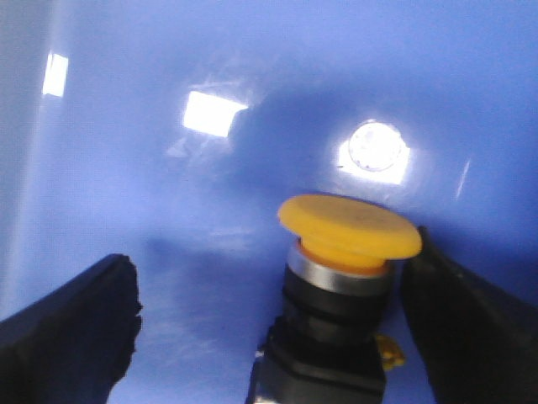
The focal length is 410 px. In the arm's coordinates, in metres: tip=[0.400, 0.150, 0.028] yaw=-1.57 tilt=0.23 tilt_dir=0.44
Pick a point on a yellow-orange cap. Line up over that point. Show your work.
Yellow-orange cap: pixel (348, 235)
Where the gripper would land: (271, 285)
Gap right in the picture ≈ 0.019 m
Gap up in the picture ≈ 0.024 m
Picture right, in the arm's axes = (cos(yaw), sin(yaw)) = (cos(-1.57), sin(-1.57)) = (0.001, -1.000)
Picture up, in the arm's axes = (-sin(yaw), cos(yaw)) = (1.000, 0.001)
Move = gap right × picture right + gap up × picture up = 0.019 × (0.001, -1.000) + 0.024 × (1.000, 0.001) = (0.024, -0.019) m
New position = tip + move = (0.400, 0.150) + (0.024, -0.019) = (0.424, 0.131) m
Distance to move = √(0.024² + (-0.019)²) = 0.031 m
Already lined up (within 0.02 m)? 0.031 ≥ 0.02, so no
